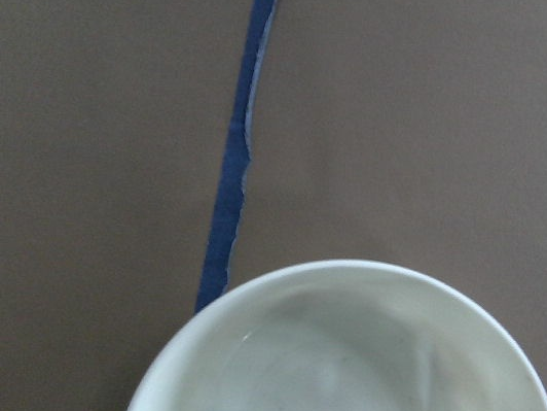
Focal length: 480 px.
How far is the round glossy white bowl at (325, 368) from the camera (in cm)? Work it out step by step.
Physical span ≈ 12.8 cm
Edge pixels: (148, 371), (534, 371)
Apparent span = 534 - 148 = 386 px
Distance from the camera = focal length · physical span / apparent span = 480 · 12.8 / 386 = 15.9 cm
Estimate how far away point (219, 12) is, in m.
0.172
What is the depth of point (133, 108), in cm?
17.0
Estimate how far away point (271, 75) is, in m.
0.174
